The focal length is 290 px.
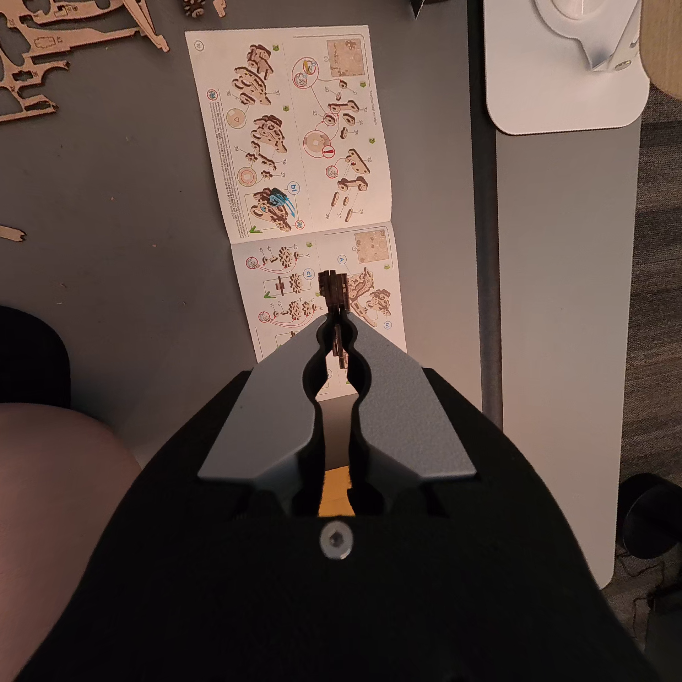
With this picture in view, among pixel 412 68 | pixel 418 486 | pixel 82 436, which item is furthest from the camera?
pixel 412 68

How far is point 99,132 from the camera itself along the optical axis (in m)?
0.214

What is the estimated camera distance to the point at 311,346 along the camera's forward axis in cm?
10.8

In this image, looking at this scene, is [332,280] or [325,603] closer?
[325,603]

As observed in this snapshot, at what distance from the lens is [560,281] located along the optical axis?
0.969 ft

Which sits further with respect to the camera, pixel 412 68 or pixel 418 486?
pixel 412 68

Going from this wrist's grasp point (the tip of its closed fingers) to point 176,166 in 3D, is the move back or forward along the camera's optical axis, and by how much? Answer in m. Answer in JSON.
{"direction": "forward", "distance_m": 0.072}

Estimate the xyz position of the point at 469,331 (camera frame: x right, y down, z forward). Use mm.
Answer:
(130, -10, 289)

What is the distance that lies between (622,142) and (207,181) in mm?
391

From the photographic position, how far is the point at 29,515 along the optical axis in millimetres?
160

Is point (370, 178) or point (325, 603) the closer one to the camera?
point (325, 603)

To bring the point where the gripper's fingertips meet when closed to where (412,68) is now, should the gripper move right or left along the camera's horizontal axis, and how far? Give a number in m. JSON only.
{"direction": "right", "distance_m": 0.062}

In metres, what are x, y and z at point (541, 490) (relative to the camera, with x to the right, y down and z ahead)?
(0.043, 0.032, 0.062)

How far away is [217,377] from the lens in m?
0.257

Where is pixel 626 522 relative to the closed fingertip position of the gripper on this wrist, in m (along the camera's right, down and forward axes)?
(1.236, 0.796, 1.083)

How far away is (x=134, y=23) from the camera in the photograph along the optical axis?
0.676ft

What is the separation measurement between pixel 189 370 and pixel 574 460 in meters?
0.433

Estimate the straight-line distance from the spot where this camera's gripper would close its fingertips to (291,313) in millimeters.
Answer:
112

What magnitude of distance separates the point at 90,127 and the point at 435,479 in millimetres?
317

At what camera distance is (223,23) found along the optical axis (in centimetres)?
21.4

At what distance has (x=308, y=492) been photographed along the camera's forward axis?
0.253 meters

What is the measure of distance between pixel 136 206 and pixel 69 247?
0.060 m

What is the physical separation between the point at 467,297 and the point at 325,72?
227 mm

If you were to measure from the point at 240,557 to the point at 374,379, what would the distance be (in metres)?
0.057

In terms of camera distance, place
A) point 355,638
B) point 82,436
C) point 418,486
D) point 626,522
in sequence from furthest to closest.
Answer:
1. point 626,522
2. point 82,436
3. point 418,486
4. point 355,638

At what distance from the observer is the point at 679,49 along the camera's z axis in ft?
0.438

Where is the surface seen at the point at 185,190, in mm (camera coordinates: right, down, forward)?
(-124, -120, 229)
